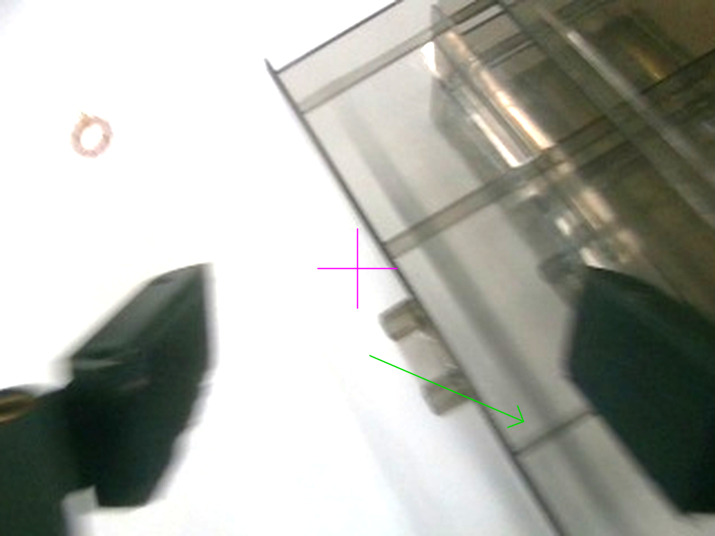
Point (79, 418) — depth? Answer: 6.1 centimetres
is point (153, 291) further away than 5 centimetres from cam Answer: yes
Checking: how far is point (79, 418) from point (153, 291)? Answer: 2.6 centimetres
